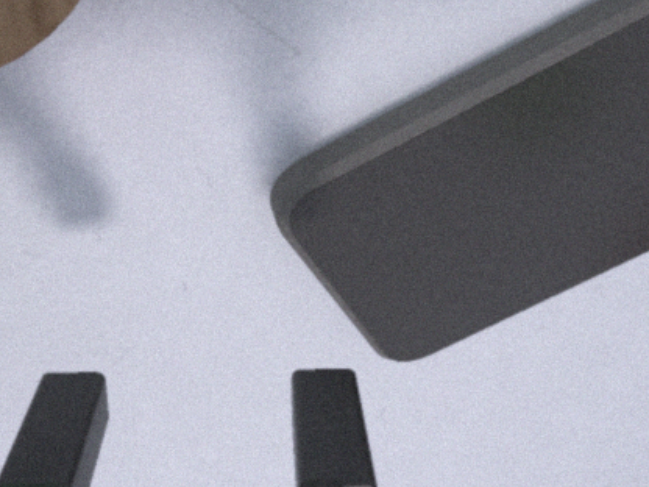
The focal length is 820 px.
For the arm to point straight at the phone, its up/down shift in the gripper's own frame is 22 mm up.
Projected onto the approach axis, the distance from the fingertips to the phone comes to 42 mm.
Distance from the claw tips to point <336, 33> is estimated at 60 mm.
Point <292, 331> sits 68 mm from the gripper's fingertips.
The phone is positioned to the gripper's right.
